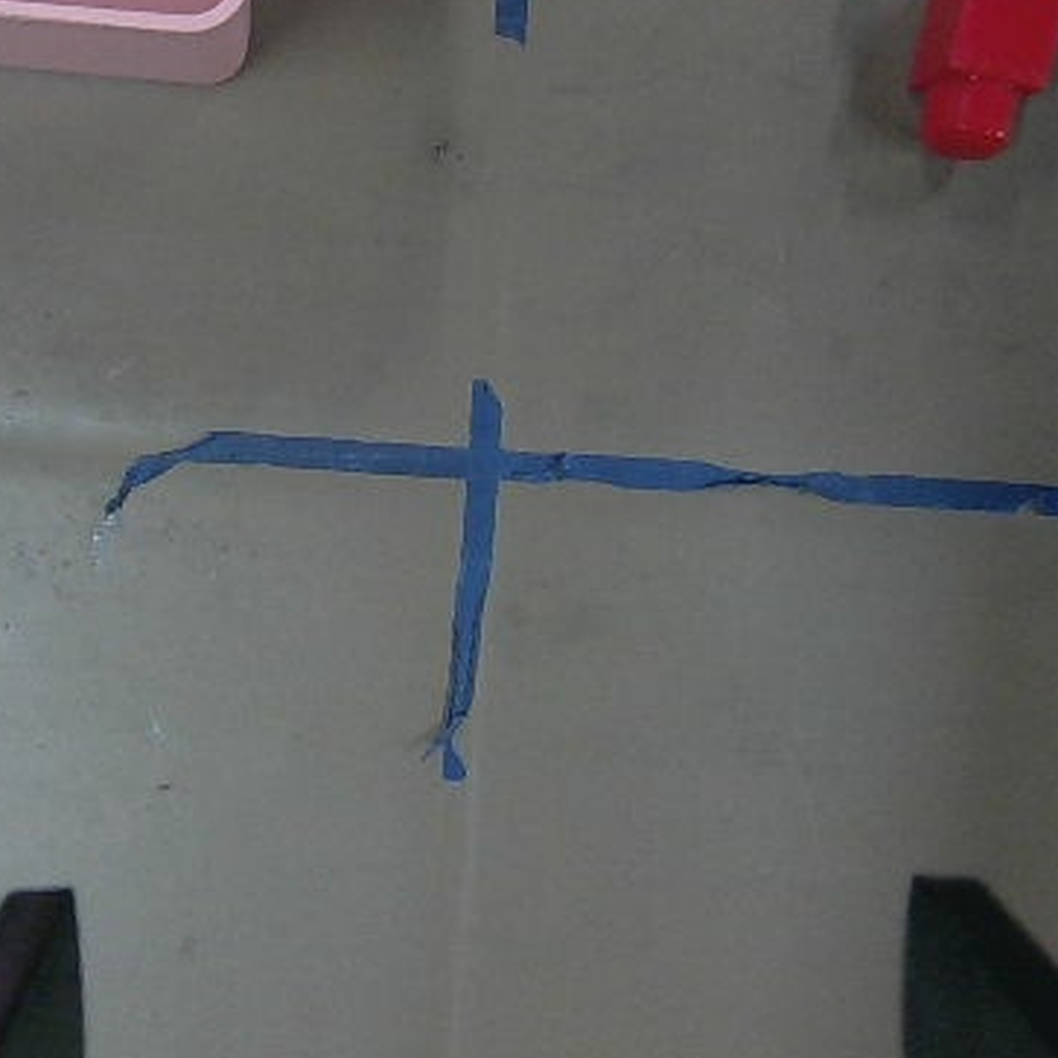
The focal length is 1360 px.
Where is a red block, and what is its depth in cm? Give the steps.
Position in the image: (998, 4)
Opposite edges: (922, 40), (1049, 72)
Span in the image = sqrt((1049 - 922)**2 + (72 - 40)**2) = 131 px
Real span ~ 3.7 cm
Depth = focal length * real span / span in the image = 1360 * 3.7 / 131 = 38.4 cm
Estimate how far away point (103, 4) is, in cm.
42.3
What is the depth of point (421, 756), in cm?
43.6
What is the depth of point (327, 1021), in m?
0.438
